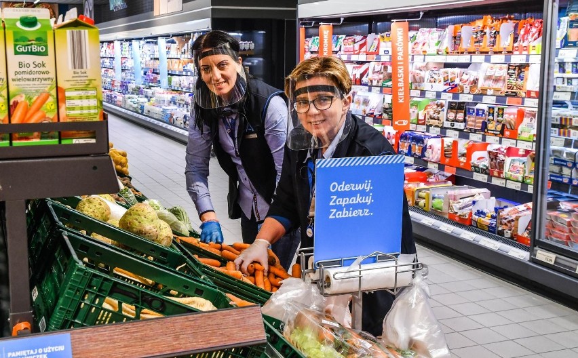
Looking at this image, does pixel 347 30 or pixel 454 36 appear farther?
pixel 347 30

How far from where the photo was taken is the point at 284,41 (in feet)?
33.5

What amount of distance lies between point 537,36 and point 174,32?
332 inches

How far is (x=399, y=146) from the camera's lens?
6.67m

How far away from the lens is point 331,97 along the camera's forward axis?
84.4 inches

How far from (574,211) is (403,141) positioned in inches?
92.1

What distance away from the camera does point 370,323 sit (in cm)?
205

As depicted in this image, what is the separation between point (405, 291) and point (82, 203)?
1.33 meters

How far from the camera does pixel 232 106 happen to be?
120 inches

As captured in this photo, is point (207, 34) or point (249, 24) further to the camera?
point (249, 24)

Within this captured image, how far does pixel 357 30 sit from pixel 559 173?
149 inches

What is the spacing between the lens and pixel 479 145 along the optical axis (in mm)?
5578

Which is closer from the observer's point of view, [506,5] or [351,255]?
[351,255]

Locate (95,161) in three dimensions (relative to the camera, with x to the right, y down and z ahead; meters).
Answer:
(-0.36, -0.03, 1.19)

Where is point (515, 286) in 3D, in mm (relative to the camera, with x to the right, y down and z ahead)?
(1709, 812, 4770)

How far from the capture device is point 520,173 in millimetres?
5020

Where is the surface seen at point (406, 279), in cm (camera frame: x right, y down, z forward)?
(31, 27, 167)

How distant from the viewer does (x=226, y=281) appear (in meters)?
2.04

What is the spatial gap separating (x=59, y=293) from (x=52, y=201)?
0.77 metres

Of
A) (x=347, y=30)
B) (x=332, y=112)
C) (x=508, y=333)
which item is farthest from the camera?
(x=347, y=30)

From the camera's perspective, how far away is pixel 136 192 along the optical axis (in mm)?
4051

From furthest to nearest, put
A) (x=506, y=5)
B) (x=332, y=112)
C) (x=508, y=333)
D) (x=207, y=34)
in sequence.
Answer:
(x=506, y=5) > (x=508, y=333) > (x=207, y=34) > (x=332, y=112)

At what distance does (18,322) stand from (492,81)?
4.79 metres
